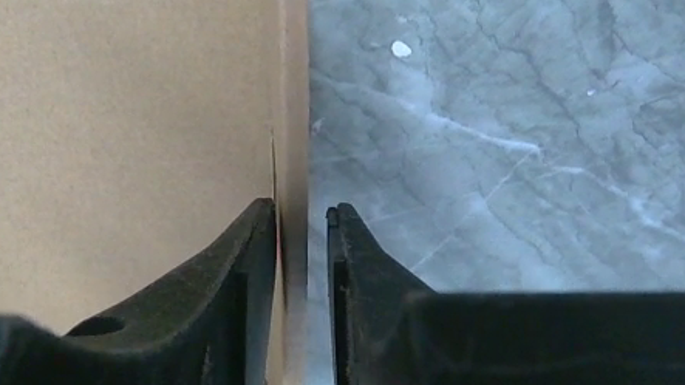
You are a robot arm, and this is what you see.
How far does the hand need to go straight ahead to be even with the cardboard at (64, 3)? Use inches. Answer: 1.0 in.
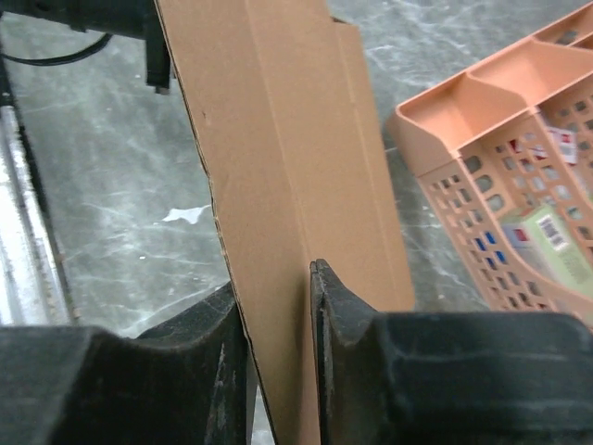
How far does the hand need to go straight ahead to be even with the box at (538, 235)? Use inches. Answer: 4.5 in.
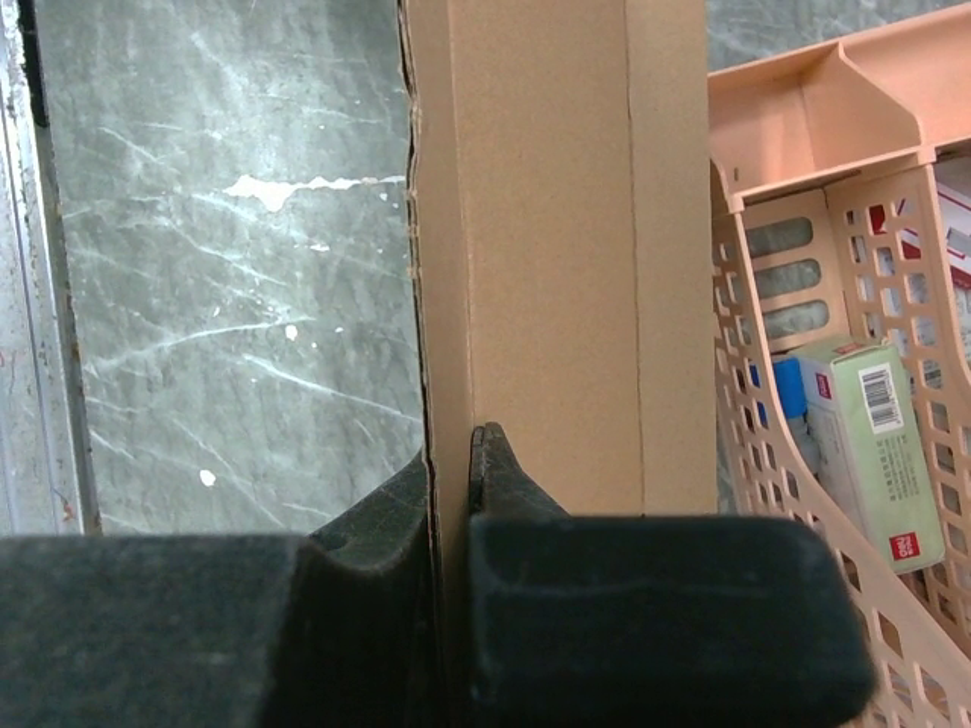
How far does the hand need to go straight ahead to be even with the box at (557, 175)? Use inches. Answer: 3.3 in.
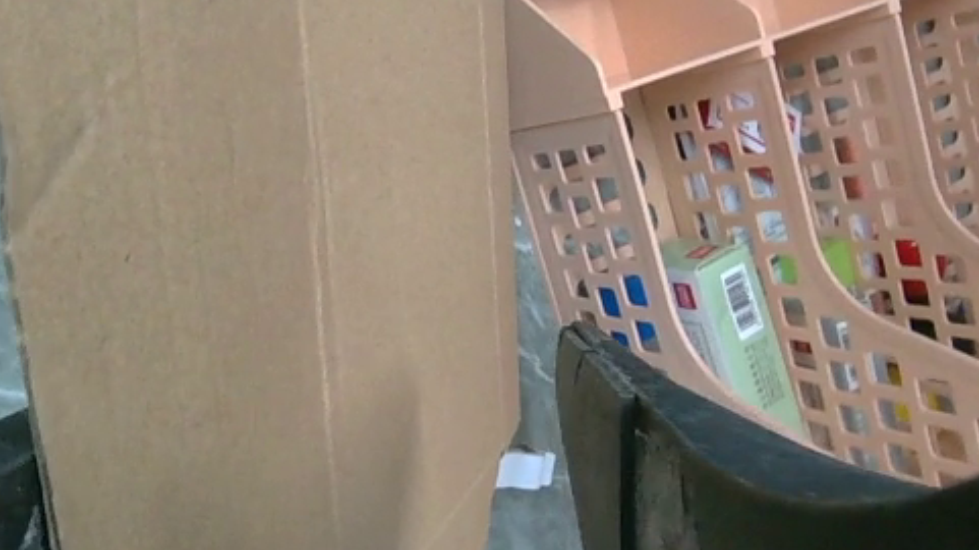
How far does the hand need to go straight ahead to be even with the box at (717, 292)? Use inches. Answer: 4.9 in.
